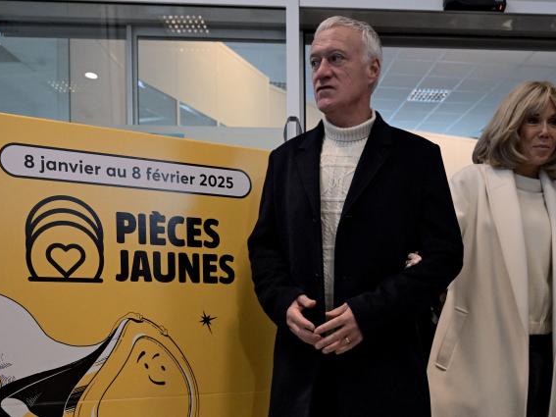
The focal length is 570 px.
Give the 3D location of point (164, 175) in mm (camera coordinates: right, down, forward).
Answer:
(-324, -95, 1618)

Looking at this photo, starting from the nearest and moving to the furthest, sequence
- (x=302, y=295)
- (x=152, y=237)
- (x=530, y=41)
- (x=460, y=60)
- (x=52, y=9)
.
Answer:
(x=302, y=295) < (x=152, y=237) < (x=52, y=9) < (x=530, y=41) < (x=460, y=60)

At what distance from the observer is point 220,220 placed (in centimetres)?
169

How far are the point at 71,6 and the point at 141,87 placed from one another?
601 mm

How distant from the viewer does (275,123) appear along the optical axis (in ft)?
10.4

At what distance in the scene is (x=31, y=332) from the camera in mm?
1434

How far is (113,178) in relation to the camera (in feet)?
5.08

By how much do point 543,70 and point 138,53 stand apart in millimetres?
3014

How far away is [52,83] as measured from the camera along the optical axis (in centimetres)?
321

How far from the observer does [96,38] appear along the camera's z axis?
3.27m

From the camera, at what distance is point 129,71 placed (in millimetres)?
3263

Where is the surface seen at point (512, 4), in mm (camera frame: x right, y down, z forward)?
(1378, -1199, 3355)

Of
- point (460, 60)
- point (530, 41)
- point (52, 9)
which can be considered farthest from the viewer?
point (460, 60)

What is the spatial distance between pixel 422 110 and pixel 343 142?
5.62m

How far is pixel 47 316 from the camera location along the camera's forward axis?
1.45 m

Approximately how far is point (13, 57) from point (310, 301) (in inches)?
107

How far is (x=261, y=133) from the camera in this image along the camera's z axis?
2939 millimetres

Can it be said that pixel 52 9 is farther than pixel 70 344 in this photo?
Yes

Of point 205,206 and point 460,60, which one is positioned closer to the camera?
point 205,206

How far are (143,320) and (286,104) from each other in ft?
5.96

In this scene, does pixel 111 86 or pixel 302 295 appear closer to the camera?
pixel 302 295

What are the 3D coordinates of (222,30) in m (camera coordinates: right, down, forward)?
(-0.33, -1.03, 3.31)

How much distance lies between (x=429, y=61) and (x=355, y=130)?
3.57 m
